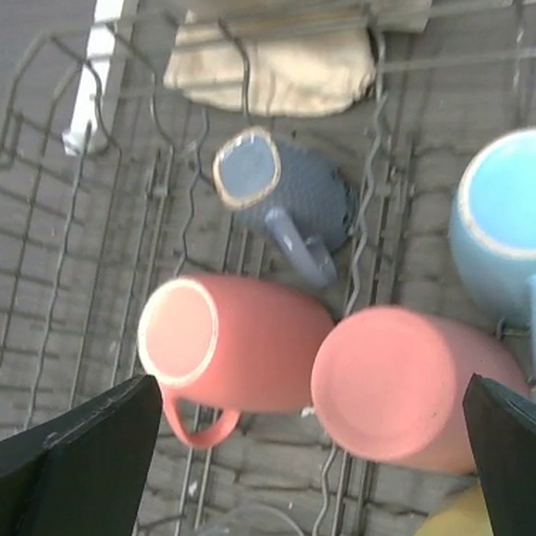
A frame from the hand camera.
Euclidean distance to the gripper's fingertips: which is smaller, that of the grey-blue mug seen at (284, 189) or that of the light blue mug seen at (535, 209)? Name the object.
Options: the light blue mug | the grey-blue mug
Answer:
the light blue mug
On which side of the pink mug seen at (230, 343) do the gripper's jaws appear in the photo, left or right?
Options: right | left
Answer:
right
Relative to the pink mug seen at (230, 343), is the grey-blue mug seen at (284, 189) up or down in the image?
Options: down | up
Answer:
up
